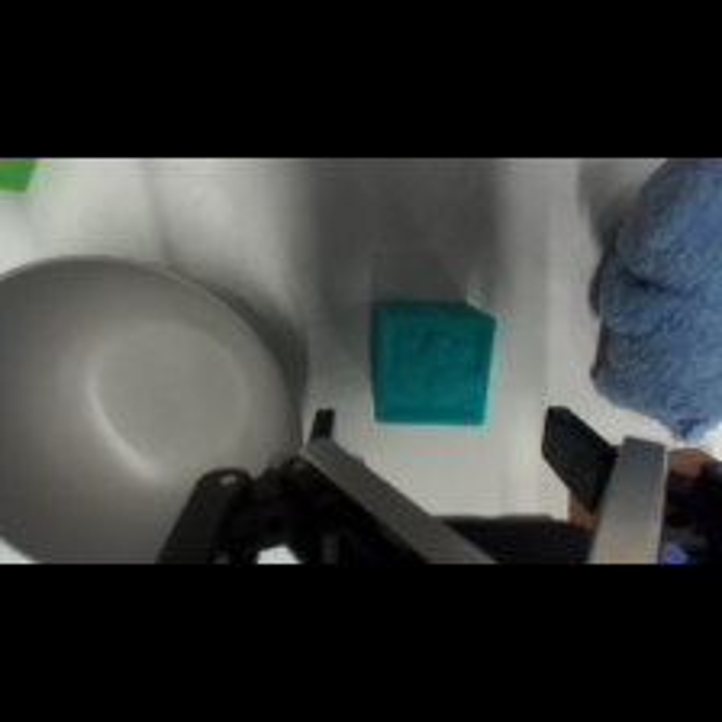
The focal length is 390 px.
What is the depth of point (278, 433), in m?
0.228
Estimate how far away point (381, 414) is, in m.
0.195
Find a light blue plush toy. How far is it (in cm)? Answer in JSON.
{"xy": [659, 301], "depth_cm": 19.6}
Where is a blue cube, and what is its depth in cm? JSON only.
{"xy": [433, 362], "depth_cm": 18.9}
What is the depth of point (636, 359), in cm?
21.1
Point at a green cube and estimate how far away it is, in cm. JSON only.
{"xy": [17, 175], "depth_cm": 19.9}
